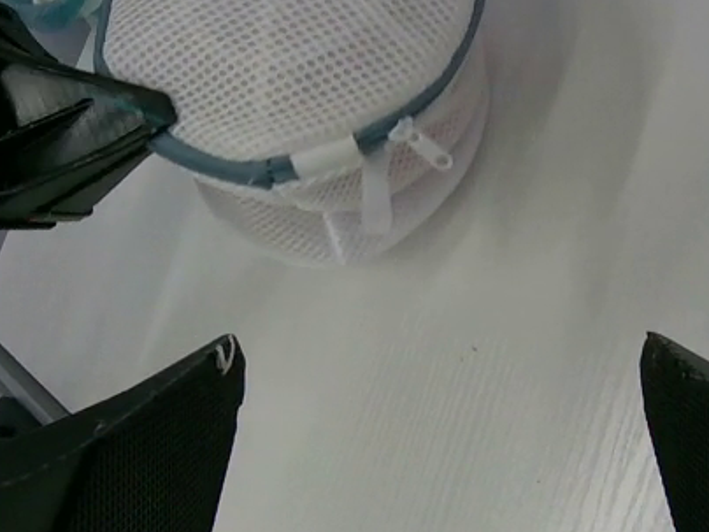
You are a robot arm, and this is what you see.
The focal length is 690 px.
How far is it, along the gripper's heading, from the fingertips to the laundry bag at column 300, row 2 in centimetres? Round it.
16 centimeters
Where is the laundry bag left-right relative to the gripper fingers, and how far in centimetres? Round it.
5 centimeters to the left
